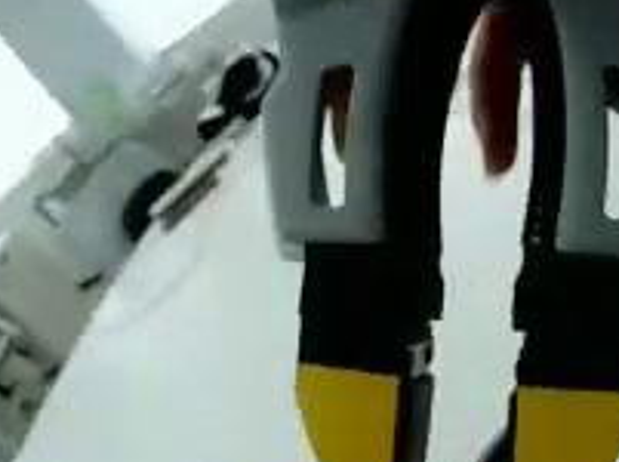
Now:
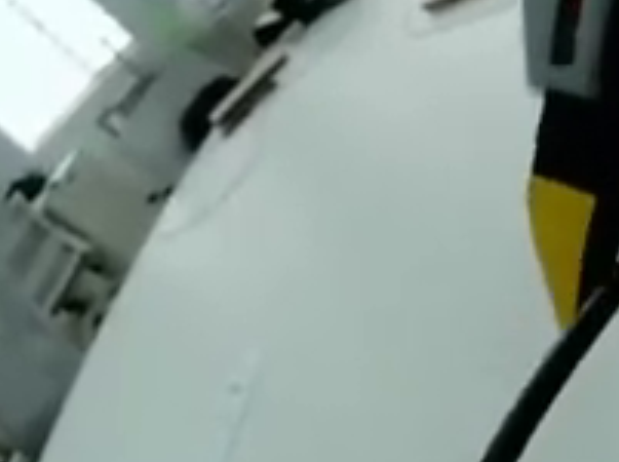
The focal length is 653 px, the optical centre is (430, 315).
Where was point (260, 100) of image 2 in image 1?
[201, 197]
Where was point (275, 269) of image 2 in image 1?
[220, 372]
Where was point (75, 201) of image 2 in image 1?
[6, 284]
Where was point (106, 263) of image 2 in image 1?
[33, 349]
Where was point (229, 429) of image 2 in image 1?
out of view
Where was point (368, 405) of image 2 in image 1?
out of view
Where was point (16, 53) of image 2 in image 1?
out of view
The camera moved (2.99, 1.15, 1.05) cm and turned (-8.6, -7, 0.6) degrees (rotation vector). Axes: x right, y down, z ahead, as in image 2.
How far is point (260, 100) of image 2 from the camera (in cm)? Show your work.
Match in image 1: (201, 197)
Lens distortion: too large to triangulate
Estimated depth ≈ 130.7 cm
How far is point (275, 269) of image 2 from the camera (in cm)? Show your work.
Match in image 1: (220, 372)
Lens distortion: too large to triangulate
Estimated depth ≈ 81.7 cm
